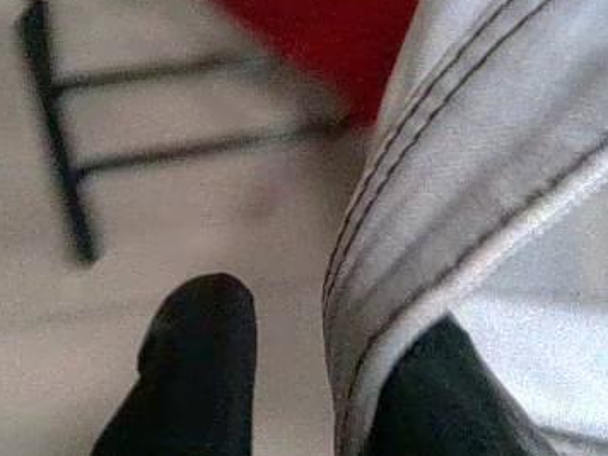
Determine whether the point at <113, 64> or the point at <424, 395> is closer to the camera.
the point at <424, 395>
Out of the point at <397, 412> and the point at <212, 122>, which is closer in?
the point at <397, 412>
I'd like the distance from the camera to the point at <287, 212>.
83.1 centimetres
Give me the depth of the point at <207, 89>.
89.6 centimetres
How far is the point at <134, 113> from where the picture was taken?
84.7 centimetres
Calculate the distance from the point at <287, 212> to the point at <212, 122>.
15.3 centimetres
